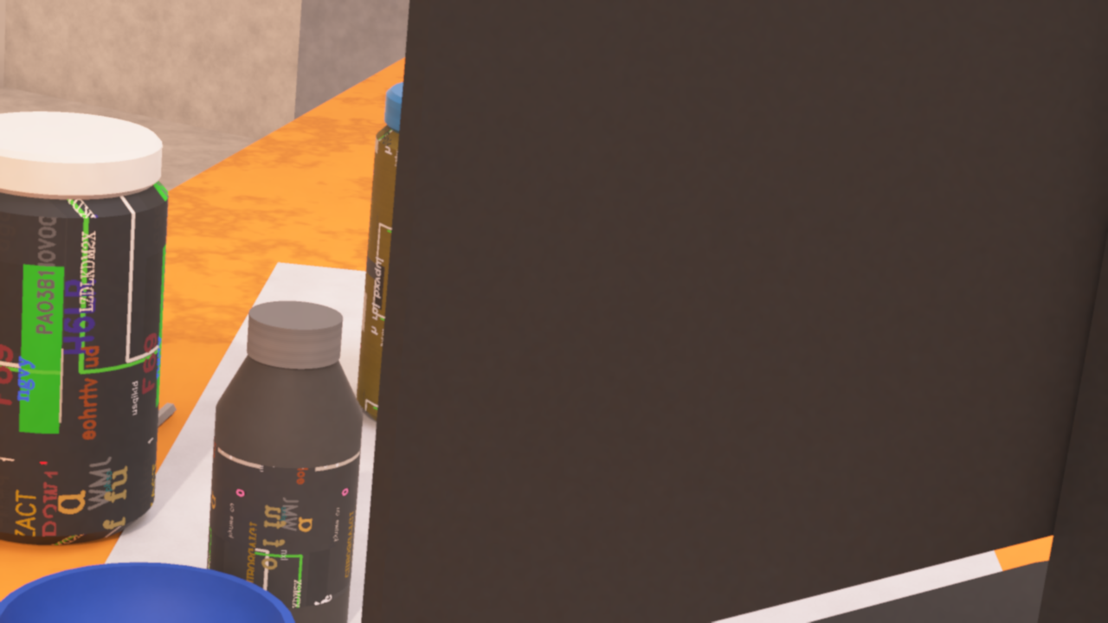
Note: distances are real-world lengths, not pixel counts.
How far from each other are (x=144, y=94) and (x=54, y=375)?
4431mm

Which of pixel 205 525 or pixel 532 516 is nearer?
pixel 532 516

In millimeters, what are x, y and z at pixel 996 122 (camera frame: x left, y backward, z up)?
(-119, -572, 51)

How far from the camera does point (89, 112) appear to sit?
5044mm

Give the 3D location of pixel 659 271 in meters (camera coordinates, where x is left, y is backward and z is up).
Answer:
(-0.025, -0.512, 0.010)

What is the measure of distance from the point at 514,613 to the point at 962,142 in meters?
0.174

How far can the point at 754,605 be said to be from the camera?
569 millimetres

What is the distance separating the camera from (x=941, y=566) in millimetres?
807

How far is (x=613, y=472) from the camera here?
52.3cm

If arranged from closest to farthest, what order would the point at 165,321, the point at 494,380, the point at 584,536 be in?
the point at 494,380 < the point at 584,536 < the point at 165,321

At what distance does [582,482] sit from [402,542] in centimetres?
5.2

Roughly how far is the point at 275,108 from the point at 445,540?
14.704ft

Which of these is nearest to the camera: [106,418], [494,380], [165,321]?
[494,380]

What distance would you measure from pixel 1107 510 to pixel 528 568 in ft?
0.659

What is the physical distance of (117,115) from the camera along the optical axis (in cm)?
503.7

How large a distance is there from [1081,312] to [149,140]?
0.322 m

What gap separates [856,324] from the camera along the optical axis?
0.561m

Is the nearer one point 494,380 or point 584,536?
point 494,380

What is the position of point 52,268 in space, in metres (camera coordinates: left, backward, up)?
(0.168, -0.710, 0.014)

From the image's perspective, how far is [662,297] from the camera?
0.515 meters

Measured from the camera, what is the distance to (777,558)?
57.0cm

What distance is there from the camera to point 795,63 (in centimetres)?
52.0
